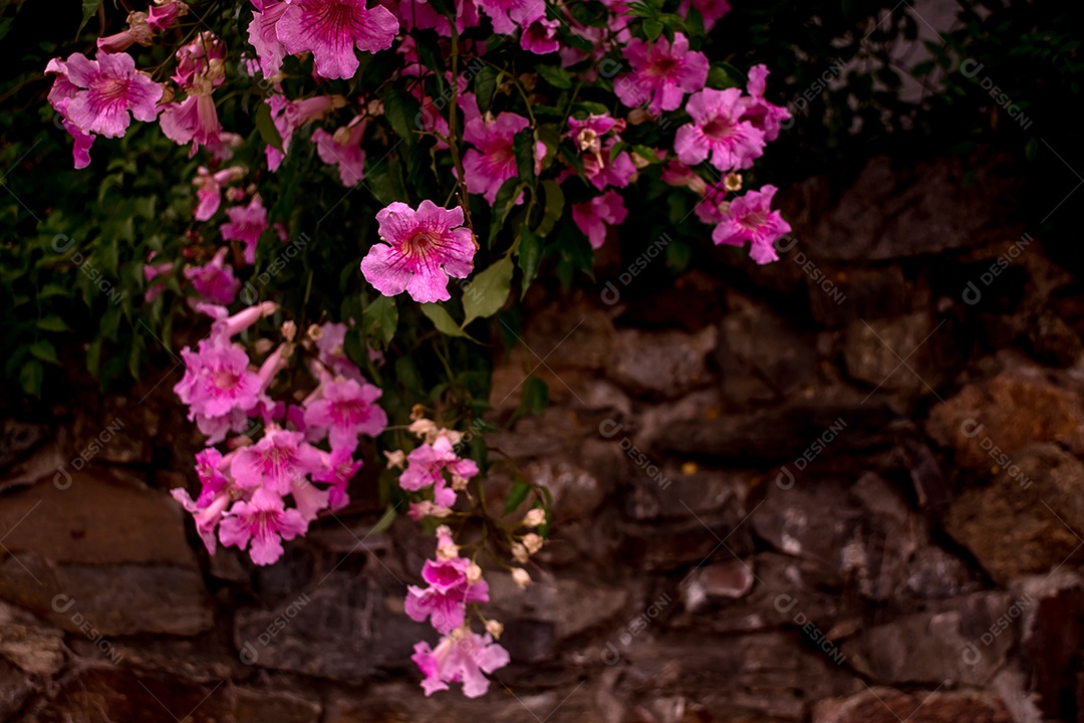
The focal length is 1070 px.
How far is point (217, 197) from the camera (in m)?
0.892
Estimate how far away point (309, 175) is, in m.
0.860
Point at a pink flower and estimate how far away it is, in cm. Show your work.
Position in the image: (419, 251)
Edges: (364, 275), (469, 229)
Size in pixels = √((469 - 364)² + (275 - 229)²) = 115 px
Physical size ≈ 6.4 cm
Depth = focal length × physical size / size in pixels = 1070 × 6.4 / 115 = 59.5 cm
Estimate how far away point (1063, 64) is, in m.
0.898
